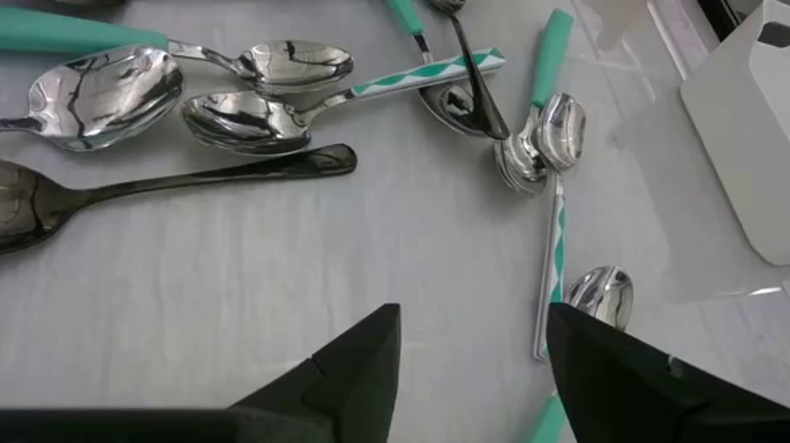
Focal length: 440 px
<question>Told to pick the object farther left in the photo, which should the robot choose: the green-and-silver diamond-patterned handle at pixel (x=445, y=72) or the dark-bowled spoon at pixel (x=38, y=203)?</question>
<answer>The dark-bowled spoon</answer>
<question>If you flipped this picture across its horizontal axis, on which side of the dark-bowled spoon at pixel (x=38, y=203) would the green-and-silver diamond-patterned handle at pixel (x=445, y=72) be: left or right?</question>
<answer>Right</answer>
